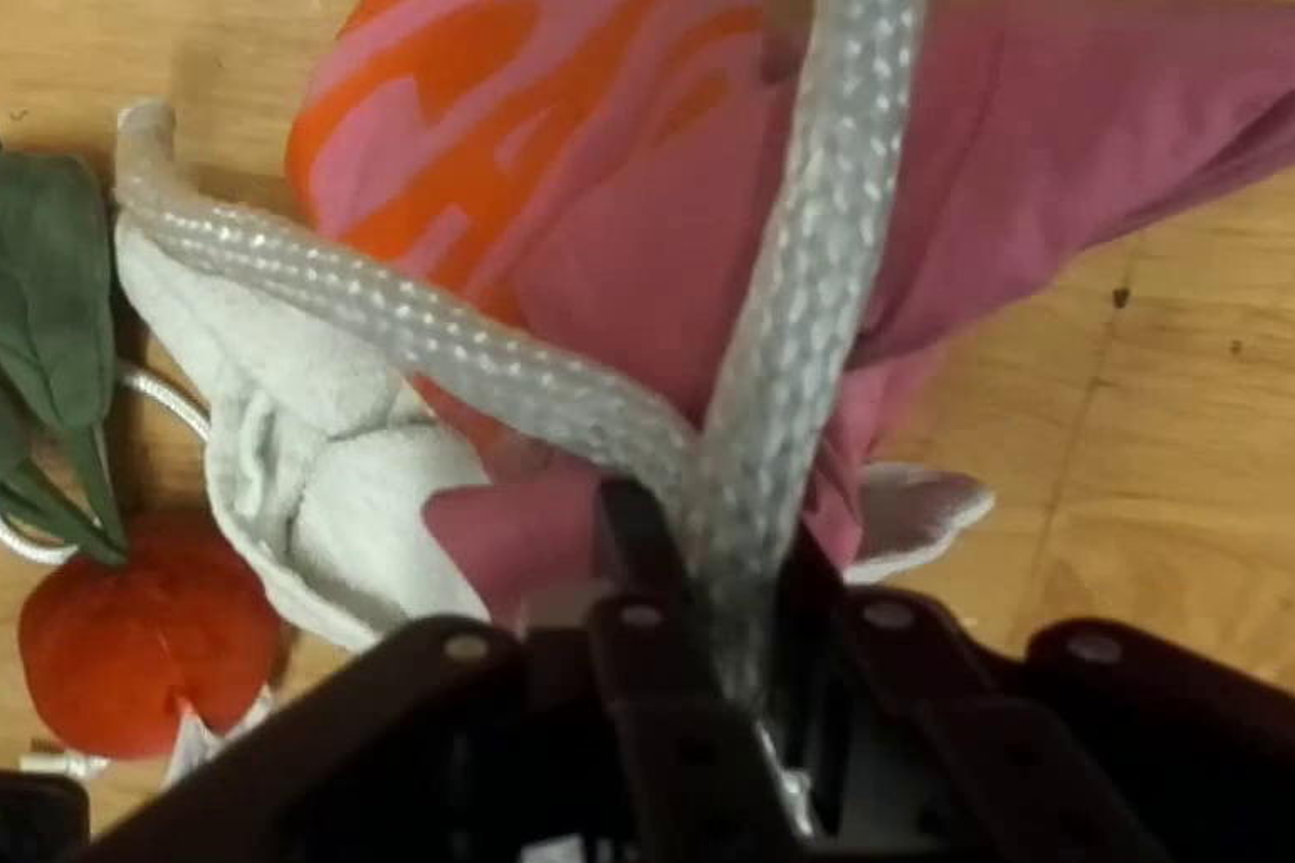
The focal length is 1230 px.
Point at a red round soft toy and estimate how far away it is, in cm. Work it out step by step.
Pixel: (150, 638)
Endpoints: (39, 713), (256, 576)
Apparent size = √((256 − 39)² + (713 − 576)²) = 257 px
Physical size ≈ 7.3 cm
Depth = focal length × physical size / apparent size = 1230 × 7.3 / 257 = 34.9 cm
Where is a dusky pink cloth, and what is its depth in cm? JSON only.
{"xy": [1112, 106], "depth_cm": 15.4}
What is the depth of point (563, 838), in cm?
12.5
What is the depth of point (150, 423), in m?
0.40
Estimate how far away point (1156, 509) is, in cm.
40.5
